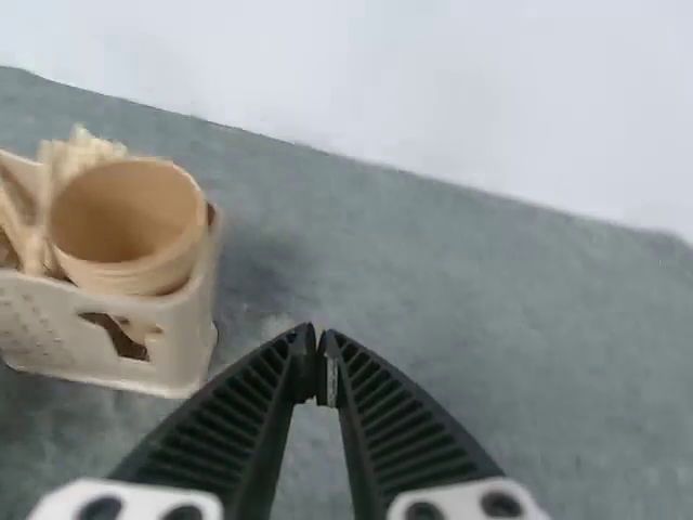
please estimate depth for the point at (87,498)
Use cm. 7.0 centimetres
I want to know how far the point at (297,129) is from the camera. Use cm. 52.7 centimetres
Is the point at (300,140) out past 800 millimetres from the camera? No
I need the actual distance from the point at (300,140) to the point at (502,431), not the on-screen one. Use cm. 35.6 centimetres
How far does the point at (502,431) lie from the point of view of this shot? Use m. 0.422 metres
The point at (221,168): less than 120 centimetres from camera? Yes
